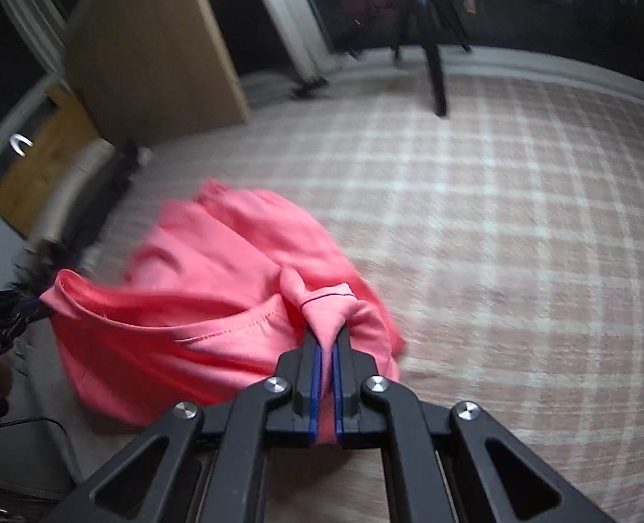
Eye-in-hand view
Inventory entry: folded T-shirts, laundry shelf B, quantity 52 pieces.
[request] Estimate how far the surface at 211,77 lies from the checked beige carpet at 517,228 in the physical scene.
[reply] 48.8 cm.
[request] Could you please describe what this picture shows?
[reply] A black gripper with blue-edged jaws pinches a piece of pink fabric above a beige checked surface, with furniture-like items in the background.
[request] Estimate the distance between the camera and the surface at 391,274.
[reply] 26.1 cm.
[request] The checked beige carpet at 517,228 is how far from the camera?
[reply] 23.4 cm.
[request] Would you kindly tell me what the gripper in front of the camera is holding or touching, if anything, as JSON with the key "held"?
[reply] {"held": "pink cloth"}
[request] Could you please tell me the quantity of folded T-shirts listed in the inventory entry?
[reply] The entry lists 52 pieces.
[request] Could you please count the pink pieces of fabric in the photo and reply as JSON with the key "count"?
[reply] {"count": 1}
